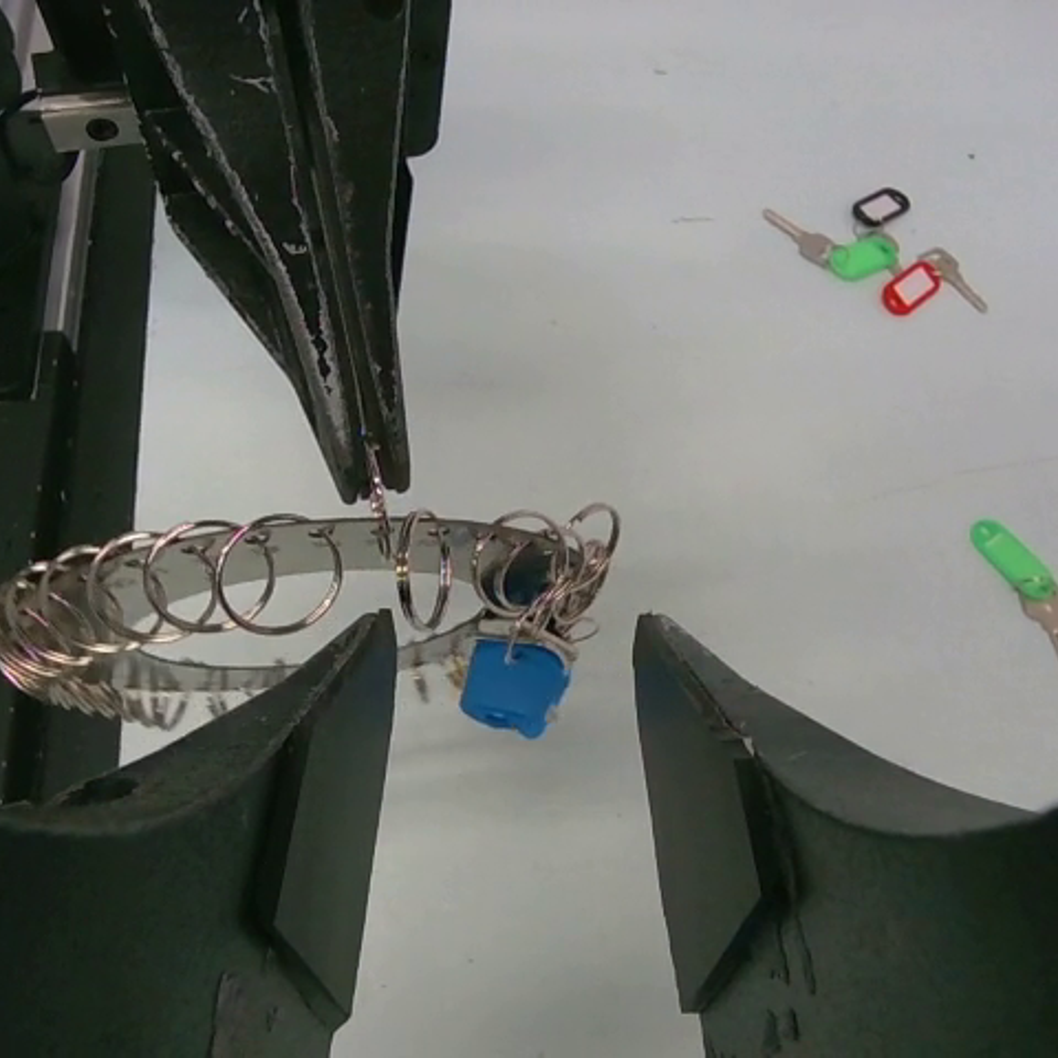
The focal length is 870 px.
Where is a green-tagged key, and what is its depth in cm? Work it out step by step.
Location: (1012, 560)
Edge pixels: (975, 522), (1050, 597)
Span in pixels = sqrt((1050 - 975)**2 + (597 - 522)**2) = 106 px
Actual span ~ 5.0 cm
Depth = focal length * actual span / span in pixels = 870 * 5.0 / 106 = 41.0 cm
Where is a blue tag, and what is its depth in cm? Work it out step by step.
Location: (514, 693)
Edge pixels: (468, 672), (561, 699)
Span in pixels = sqrt((561 - 468)**2 + (699 - 672)**2) = 97 px
Actual span ~ 2.1 cm
Depth = focal length * actual span / span in pixels = 870 * 2.1 / 97 = 18.8 cm
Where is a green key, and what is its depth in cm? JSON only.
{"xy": [871, 254], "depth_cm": 51.8}
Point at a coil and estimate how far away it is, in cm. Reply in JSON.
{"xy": [67, 629], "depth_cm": 15.9}
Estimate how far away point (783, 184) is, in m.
0.545
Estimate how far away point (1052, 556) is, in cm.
44.0
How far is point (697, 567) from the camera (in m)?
0.416
